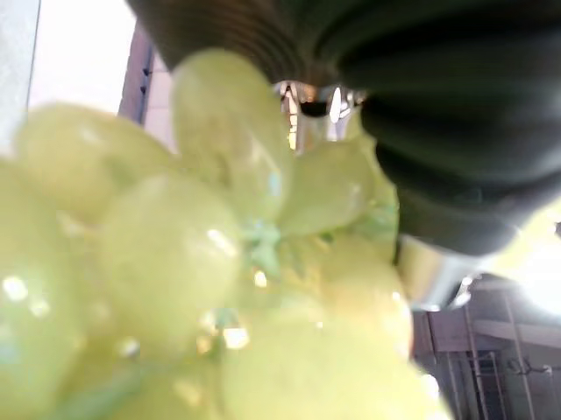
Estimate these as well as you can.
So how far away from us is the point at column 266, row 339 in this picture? It's about 3.4 inches away.
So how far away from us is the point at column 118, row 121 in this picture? It's about 3.3 inches away.
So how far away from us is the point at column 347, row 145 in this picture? It's about 3.6 inches away.
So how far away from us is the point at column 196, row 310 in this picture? It's about 3.1 inches away.
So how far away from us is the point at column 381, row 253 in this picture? It's about 3.5 inches away.
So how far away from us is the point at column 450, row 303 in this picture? It's about 3.3 inches away.
